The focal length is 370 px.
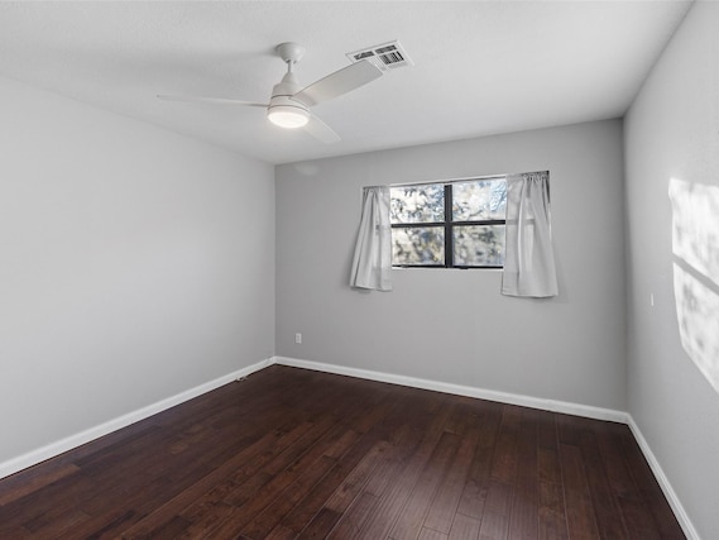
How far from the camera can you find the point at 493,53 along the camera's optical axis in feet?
7.04

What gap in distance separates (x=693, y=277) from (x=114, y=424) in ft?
12.7

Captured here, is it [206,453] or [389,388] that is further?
[389,388]

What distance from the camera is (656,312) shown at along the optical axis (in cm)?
240

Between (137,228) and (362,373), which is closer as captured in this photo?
(137,228)

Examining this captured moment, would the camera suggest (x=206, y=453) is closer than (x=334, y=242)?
Yes

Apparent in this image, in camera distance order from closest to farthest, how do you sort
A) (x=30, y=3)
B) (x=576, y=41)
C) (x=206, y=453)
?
1. (x=30, y=3)
2. (x=576, y=41)
3. (x=206, y=453)

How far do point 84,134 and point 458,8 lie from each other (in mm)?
2667

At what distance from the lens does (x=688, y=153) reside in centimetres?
187

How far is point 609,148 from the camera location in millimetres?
3201

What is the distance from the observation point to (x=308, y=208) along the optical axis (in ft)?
14.8

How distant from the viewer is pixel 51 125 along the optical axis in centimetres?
249

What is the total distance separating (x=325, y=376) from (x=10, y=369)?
276cm

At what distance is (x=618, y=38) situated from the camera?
2.02 meters

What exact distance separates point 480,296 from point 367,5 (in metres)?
2.68

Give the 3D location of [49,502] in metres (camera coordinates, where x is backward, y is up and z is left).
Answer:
(-2.04, -1.32, 1.75)

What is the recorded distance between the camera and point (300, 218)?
4554mm

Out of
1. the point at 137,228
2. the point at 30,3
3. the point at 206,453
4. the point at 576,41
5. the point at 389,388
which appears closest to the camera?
the point at 30,3

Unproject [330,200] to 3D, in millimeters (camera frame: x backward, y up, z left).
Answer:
(-4375, 816, 348)

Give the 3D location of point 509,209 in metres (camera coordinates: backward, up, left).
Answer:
(-3.53, 0.56, -1.39)

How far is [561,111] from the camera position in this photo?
9.92ft

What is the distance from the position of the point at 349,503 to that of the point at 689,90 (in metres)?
2.71

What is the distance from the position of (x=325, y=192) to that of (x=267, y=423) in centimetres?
258
